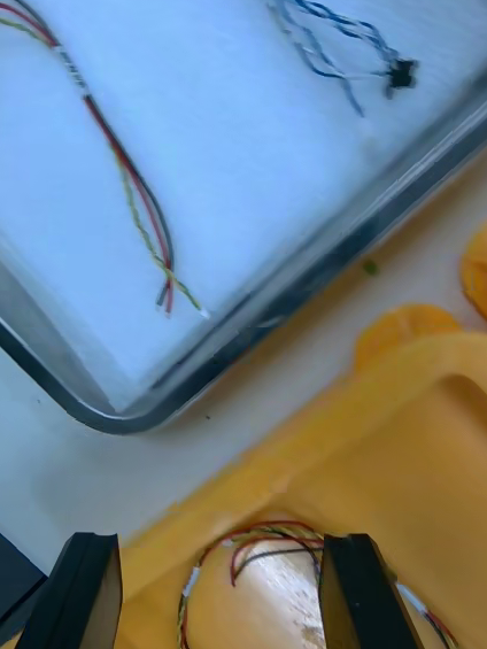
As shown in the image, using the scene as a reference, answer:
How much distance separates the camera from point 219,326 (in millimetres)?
202

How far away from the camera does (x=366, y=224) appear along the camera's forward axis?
0.552 ft

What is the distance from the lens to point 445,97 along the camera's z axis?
17.4cm

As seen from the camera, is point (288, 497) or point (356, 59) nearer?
point (356, 59)

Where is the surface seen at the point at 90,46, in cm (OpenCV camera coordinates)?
(-6.5, -11.8, 18.9)

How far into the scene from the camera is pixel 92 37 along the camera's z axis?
187 mm

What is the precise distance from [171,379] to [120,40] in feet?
0.48

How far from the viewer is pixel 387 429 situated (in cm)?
22.0

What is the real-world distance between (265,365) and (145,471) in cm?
9.5

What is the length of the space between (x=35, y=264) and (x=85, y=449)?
108 millimetres

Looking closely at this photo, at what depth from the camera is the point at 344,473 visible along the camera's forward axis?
23.0 centimetres

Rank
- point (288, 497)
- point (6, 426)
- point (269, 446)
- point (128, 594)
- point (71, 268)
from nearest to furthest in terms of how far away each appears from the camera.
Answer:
point (269, 446), point (128, 594), point (71, 268), point (288, 497), point (6, 426)

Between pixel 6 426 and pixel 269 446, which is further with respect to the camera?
pixel 6 426

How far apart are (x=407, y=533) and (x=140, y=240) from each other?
197 mm

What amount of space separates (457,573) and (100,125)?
28.0 cm

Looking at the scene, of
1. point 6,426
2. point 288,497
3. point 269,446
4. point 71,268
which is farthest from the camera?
point 6,426

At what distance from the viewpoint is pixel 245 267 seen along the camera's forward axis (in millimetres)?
202

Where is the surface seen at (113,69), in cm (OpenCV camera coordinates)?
(-5.5, -10.9, 19.0)

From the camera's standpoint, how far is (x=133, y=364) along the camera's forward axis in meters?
0.22

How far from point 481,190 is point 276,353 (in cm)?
11.2

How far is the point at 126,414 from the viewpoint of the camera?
0.21 metres

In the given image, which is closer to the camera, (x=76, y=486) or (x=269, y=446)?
(x=269, y=446)

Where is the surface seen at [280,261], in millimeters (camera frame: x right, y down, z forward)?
(16, -27, 196)
